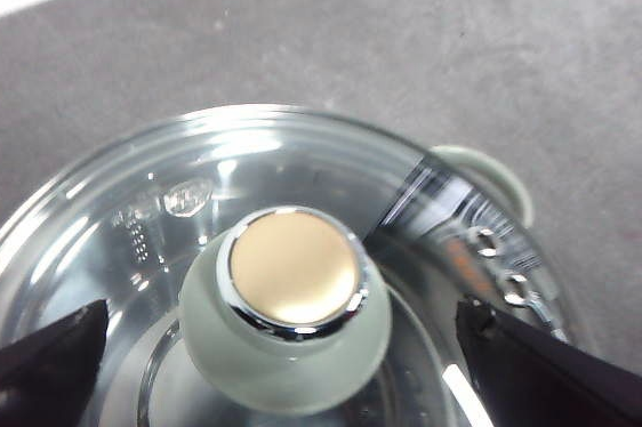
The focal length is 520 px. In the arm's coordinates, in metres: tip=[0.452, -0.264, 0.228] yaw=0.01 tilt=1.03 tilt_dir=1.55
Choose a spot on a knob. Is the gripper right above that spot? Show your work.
Knob: at (290, 317)
Where the gripper would land: (280, 353)
Error right in the picture ≈ 0.003 m
Error up in the picture ≈ 0.008 m
Picture right, in the arm's axes = (cos(yaw), sin(yaw)) = (cos(0.01), sin(0.01)) = (1.000, 0.010)
Picture up, in the arm's axes = (-sin(yaw), cos(yaw)) = (-0.010, 1.000)
Move = error right × picture right + error up × picture up = 0.003 × (1.000, 0.010) + 0.008 × (-0.010, 1.000) = (0.003, 0.008) m
Goal = tip + move = (0.452, -0.264) + (0.003, 0.008) = (0.455, -0.256) m
Length of the move = √(0.003² + 0.008²) = 0.009 m
Lined up (within 0.02 m)? 0.009 < 0.02, so yes
